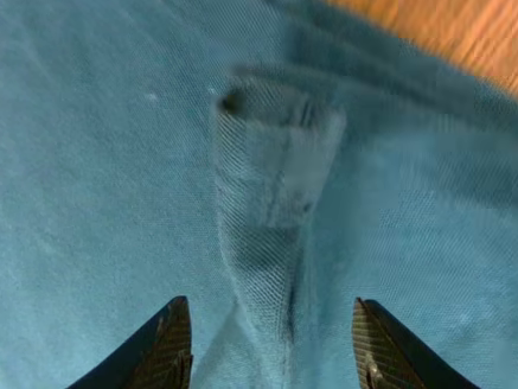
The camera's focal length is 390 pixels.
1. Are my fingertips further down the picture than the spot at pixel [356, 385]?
no
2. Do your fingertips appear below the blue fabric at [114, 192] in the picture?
yes
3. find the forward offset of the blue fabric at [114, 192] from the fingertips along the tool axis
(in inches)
3.3
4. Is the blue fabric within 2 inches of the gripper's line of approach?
no
